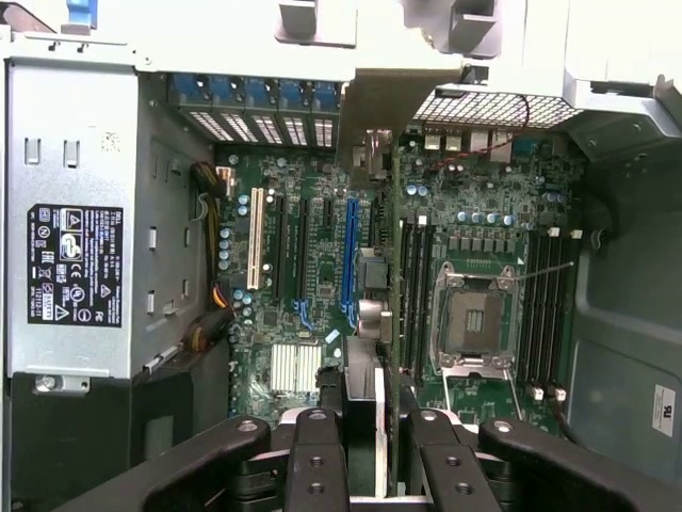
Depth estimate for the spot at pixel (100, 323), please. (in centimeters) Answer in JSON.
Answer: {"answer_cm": 22.4}
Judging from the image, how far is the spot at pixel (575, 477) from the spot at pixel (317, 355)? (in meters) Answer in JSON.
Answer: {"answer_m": 0.296}
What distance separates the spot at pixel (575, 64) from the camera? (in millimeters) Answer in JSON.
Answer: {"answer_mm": 385}
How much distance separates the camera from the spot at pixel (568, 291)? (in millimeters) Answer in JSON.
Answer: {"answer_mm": 375}
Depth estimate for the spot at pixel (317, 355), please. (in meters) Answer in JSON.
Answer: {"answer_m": 0.370}
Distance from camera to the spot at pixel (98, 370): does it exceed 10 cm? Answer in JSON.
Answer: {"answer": true}
